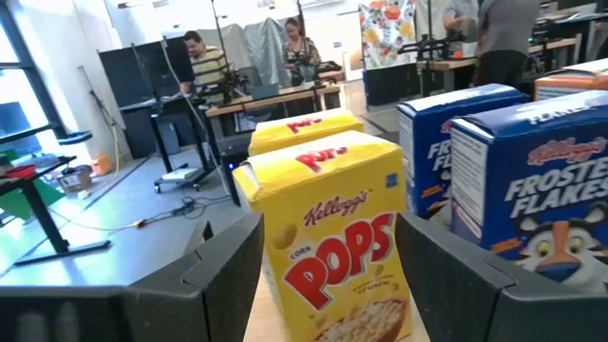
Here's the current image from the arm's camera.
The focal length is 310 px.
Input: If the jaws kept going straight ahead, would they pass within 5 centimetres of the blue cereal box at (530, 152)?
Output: no
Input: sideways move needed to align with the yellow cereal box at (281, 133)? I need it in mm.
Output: To line the gripper up with the yellow cereal box at (281, 133), it needs to move 26 millimetres to the left.
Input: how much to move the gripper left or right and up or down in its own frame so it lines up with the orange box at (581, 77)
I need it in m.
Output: To line the gripper up with the orange box at (581, 77) in its own frame, it should move 0.167 metres to the right and 0.047 metres up.
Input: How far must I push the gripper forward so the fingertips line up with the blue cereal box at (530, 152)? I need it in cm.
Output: Looking down the gripper's axis, the fingertips are behind the blue cereal box at (530, 152) by 3.1 centimetres.
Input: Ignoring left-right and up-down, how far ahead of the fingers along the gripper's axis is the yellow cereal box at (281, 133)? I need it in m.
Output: In the pointing direction, the distance still to close between the jaws and the yellow cereal box at (281, 133) is 0.098 metres.
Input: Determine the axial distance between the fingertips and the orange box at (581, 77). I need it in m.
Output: To be level with the orange box at (581, 77), the gripper must still advance 0.110 metres.
